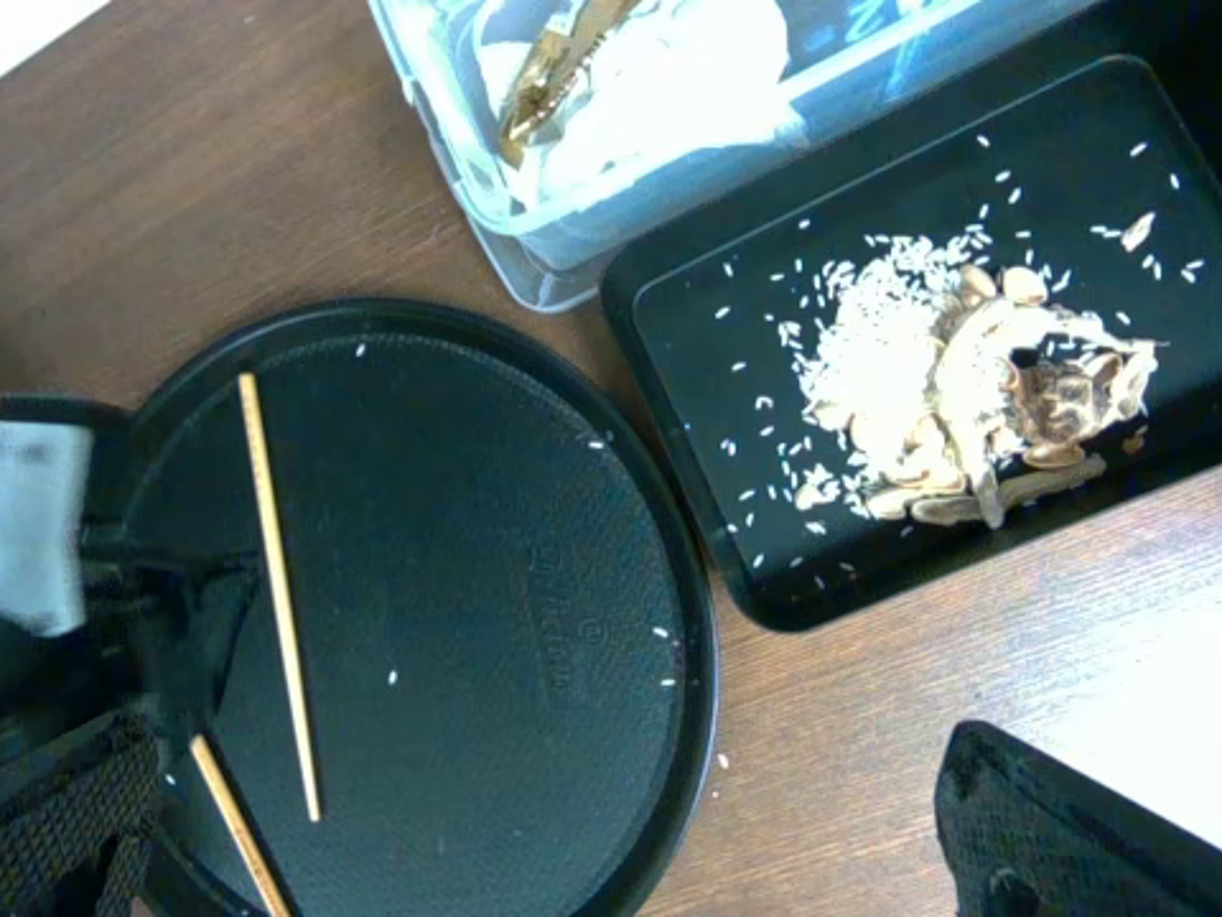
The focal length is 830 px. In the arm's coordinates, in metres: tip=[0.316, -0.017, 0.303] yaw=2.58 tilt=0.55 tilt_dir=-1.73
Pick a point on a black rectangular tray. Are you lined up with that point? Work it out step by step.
Black rectangular tray: pixel (1141, 75)
Where the gripper would land: (696, 581)
Offset right in the image ≈ 0.196 m
Offset up in the image ≈ 0.225 m
Image right, in the arm's axes = (cos(yaw), sin(yaw)) = (cos(2.58), sin(2.58)) = (-0.846, 0.533)
Image up, in the arm's axes = (-sin(yaw), cos(yaw)) = (-0.533, -0.846)
Move = offset right × image right + offset up × image up = 0.196 × (-0.846, 0.533) + 0.225 × (-0.533, -0.846) = (-0.286, -0.086) m
New position = tip + move = (0.316, -0.017) + (-0.286, -0.086) = (0.030, -0.103) m
Distance to move = √((-0.286)² + (-0.086)²) = 0.299 m
Lined up (within 0.02 m)? 0.299 ≥ 0.02, so no
